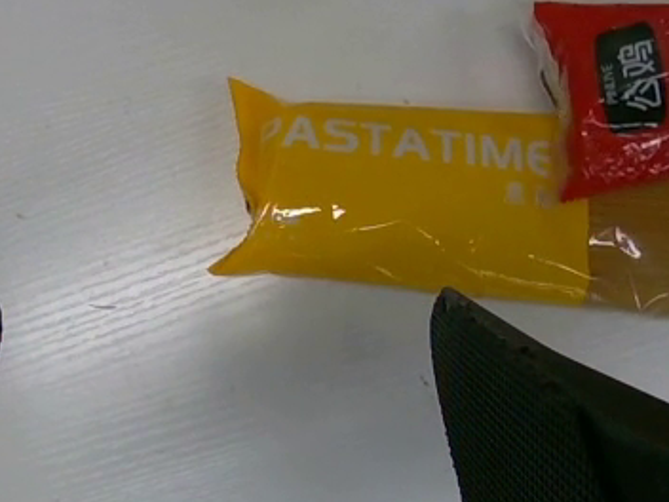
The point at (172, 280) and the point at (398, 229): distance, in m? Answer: Around 0.103 meters.
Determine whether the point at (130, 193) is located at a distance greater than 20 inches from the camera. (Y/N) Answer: N.
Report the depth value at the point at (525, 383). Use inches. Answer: Around 4.0 inches.
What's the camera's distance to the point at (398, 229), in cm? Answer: Around 30.8 centimeters.
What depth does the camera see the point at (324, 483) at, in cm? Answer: Around 33.0 centimeters.
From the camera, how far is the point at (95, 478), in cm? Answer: Around 32.2 centimeters.
